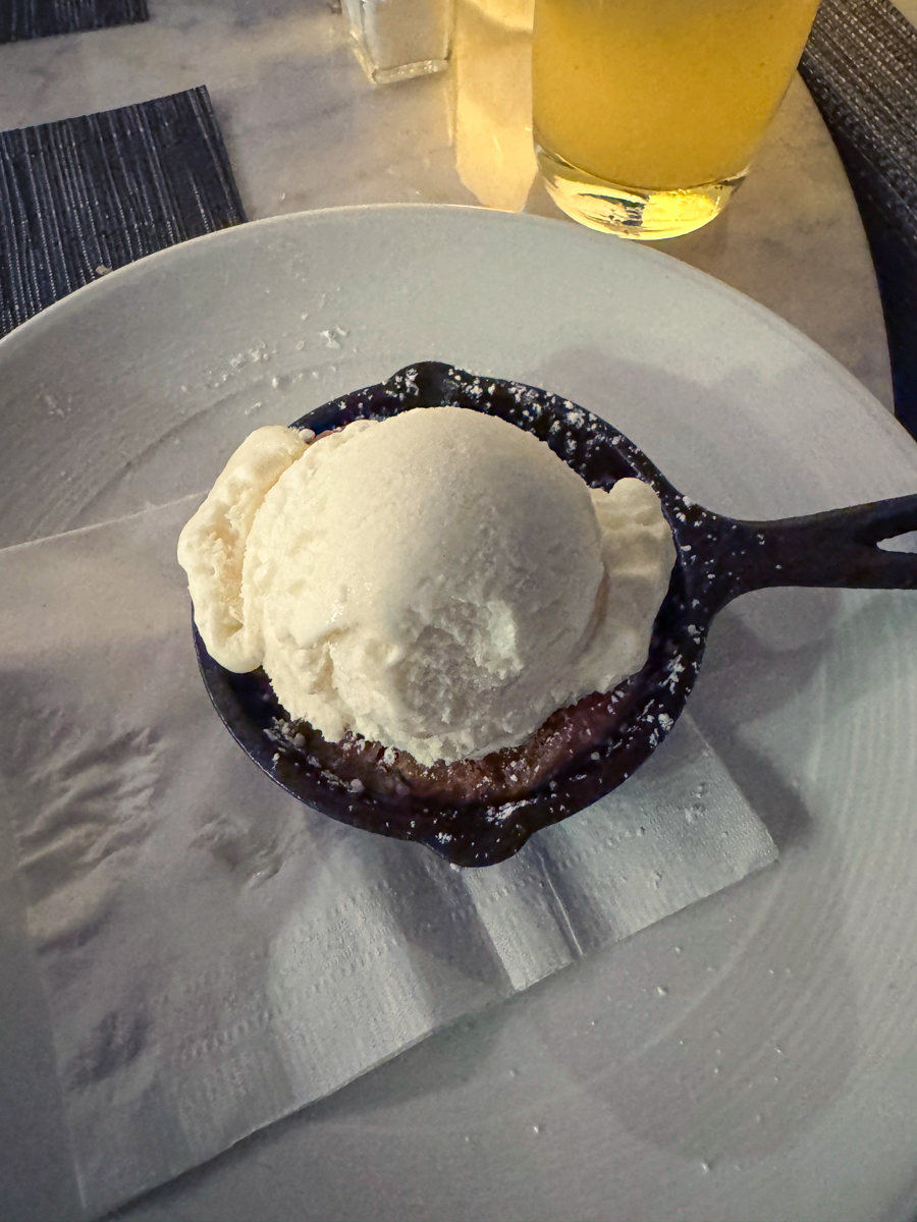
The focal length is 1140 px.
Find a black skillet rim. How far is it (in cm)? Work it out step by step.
Location: (631, 699)
Edge pixels: (392, 835), (616, 432)
Apparent size = √((616 − 392)² + (835 − 432)²) = 461 px
Real size ≈ 11.4 cm
Distance from the camera = focal length × real size / apparent size = 1140 × 11.4 / 461 = 28.2 cm
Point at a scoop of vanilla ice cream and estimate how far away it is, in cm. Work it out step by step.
Location: (429, 579)
Edge pixels: (183, 564), (664, 591)
Apparent size = √((664 − 183)² + (591 − 564)²) = 482 px
Real size ≈ 11.2 cm
Distance from the camera = focal length × real size / apparent size = 1140 × 11.2 / 482 = 26.5 cm
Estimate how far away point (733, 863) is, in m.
0.29
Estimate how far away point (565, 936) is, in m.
0.29
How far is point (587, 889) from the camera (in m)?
0.29
